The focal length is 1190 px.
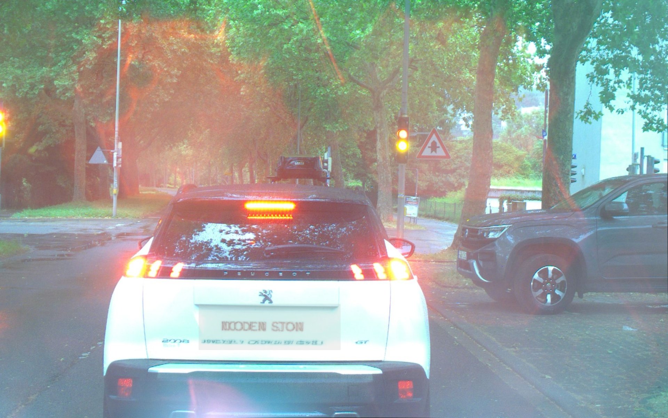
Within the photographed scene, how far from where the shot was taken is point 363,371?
5.96 metres

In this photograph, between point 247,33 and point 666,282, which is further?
point 247,33

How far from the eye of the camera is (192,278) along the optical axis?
596 centimetres

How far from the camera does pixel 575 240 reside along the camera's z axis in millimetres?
14920

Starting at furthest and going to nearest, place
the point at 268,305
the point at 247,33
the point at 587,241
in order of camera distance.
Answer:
1. the point at 247,33
2. the point at 587,241
3. the point at 268,305

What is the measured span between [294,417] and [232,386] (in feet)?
1.12

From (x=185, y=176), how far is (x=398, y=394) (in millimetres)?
1526

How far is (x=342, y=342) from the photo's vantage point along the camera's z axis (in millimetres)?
5965

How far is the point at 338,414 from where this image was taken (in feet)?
19.6

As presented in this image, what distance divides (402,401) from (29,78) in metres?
50.3

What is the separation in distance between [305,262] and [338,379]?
604 mm

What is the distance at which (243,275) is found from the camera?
235 inches

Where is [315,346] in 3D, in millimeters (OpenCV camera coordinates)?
(-80, 705, 5981)

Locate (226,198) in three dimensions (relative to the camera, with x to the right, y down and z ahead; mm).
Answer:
(-533, -34, 6017)

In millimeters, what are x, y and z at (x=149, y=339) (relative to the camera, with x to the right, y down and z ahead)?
(-923, 672, 6015)

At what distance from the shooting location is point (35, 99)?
219ft

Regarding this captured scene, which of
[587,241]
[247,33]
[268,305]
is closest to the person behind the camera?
[268,305]

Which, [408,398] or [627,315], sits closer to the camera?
[408,398]

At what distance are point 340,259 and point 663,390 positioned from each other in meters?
4.43

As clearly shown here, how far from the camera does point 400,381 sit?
605 centimetres

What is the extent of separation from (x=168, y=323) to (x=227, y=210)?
70cm

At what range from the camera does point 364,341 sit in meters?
5.99

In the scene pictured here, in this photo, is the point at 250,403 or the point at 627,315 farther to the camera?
the point at 627,315
